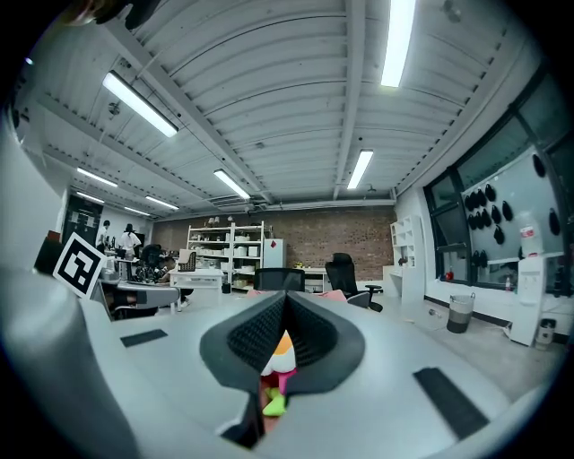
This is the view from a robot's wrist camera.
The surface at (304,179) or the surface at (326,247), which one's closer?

The surface at (304,179)

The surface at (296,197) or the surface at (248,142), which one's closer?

The surface at (248,142)

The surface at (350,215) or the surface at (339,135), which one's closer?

The surface at (339,135)

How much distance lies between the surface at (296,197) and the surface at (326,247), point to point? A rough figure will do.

About 1.7 m

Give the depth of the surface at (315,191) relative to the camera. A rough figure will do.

About 3.6 m

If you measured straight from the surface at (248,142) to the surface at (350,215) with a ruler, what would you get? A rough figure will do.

About 3.1 m

